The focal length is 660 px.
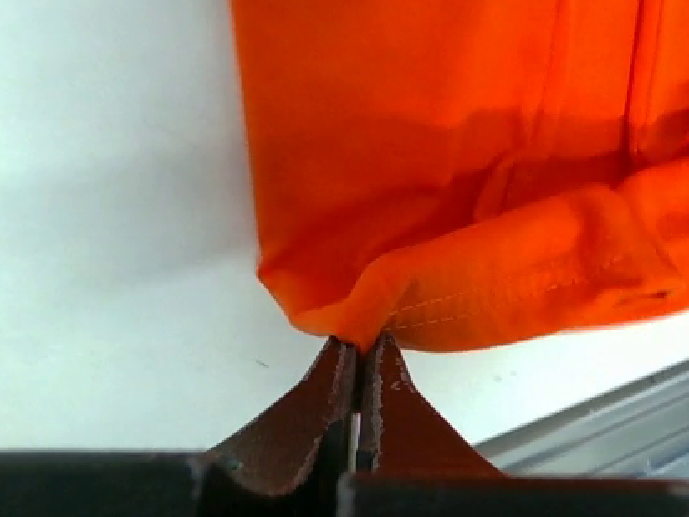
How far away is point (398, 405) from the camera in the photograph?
98 mm

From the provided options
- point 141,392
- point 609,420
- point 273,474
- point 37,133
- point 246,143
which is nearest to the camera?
point 273,474

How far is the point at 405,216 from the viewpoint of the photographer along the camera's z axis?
192mm

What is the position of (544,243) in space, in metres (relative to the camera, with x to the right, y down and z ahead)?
(0.052, -0.004, 0.166)

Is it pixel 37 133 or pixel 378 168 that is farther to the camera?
pixel 378 168

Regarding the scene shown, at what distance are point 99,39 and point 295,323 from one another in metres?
0.09

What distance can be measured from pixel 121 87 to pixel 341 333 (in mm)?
78

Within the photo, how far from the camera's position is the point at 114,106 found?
0.524 feet

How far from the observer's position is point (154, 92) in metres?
0.16

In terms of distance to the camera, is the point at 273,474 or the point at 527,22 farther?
the point at 527,22

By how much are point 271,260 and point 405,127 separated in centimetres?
5.3

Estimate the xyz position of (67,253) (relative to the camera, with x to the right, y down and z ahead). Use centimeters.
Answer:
(-7.0, -0.1, 17.2)

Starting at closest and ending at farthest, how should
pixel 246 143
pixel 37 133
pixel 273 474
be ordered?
pixel 273 474 < pixel 37 133 < pixel 246 143

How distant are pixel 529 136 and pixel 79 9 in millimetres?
126

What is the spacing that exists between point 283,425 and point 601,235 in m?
0.11

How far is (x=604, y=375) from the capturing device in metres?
0.30

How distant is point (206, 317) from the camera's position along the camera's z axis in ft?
0.64

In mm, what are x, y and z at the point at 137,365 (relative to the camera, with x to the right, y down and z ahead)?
(-60, 31, 195)

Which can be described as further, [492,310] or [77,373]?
[77,373]

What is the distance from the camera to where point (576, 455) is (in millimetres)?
318

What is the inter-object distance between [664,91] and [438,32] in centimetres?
8.8

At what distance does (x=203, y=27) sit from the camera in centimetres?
15.9

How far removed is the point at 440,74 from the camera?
17.9 centimetres
